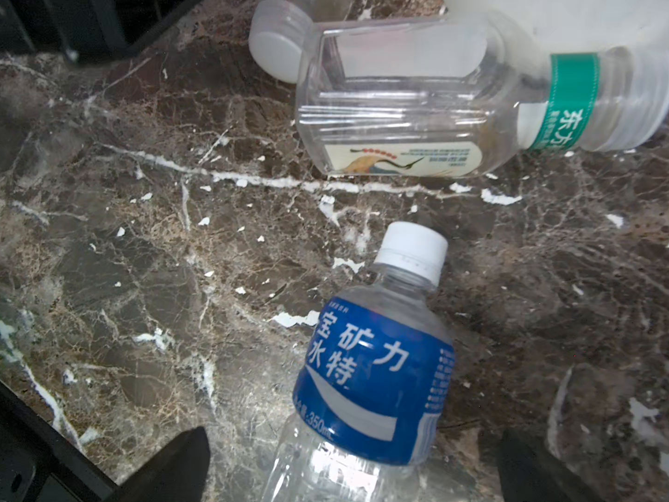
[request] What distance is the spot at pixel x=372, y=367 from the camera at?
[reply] 11.0 centimeters
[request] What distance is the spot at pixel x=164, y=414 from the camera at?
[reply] 19.9 centimeters
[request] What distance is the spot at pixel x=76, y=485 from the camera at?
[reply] 20.4 centimeters
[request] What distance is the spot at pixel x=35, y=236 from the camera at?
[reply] 26.1 centimeters
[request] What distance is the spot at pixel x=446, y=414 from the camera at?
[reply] 15.7 centimeters
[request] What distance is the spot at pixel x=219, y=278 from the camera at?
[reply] 21.0 centimeters
